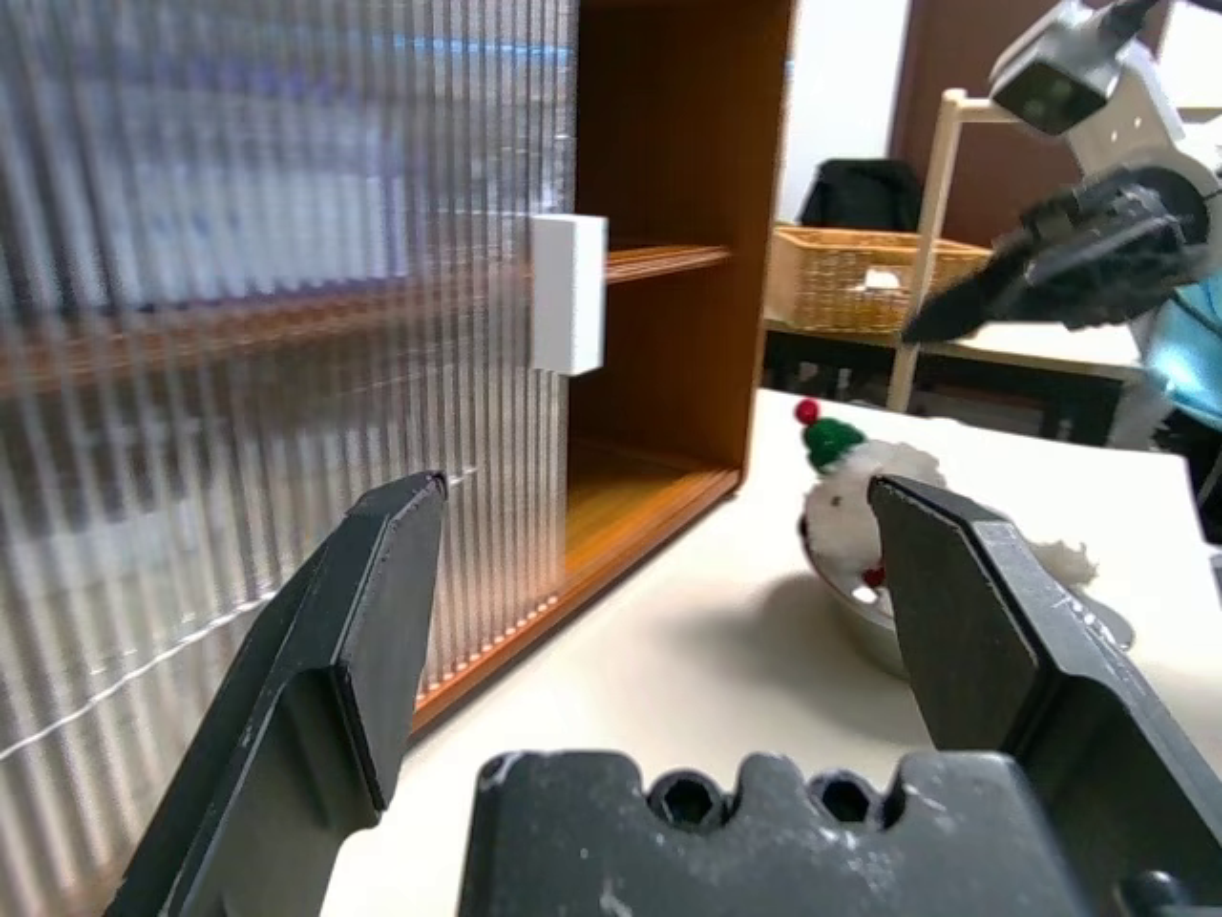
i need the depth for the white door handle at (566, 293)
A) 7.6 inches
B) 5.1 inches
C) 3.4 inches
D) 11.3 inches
D
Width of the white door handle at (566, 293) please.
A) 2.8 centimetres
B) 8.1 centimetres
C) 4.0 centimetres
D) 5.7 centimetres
A
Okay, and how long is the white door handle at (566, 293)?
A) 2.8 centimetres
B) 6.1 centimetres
B
